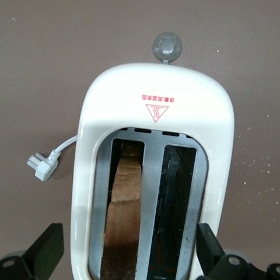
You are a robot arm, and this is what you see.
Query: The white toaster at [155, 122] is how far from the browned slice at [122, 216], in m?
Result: 0.074 meters
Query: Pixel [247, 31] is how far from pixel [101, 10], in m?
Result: 0.203 meters
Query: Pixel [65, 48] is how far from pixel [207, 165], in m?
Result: 0.261 meters
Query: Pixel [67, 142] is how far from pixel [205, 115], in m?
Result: 0.220 meters
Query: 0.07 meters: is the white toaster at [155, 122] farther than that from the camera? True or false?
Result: true
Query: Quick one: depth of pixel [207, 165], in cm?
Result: 17.7 centimeters
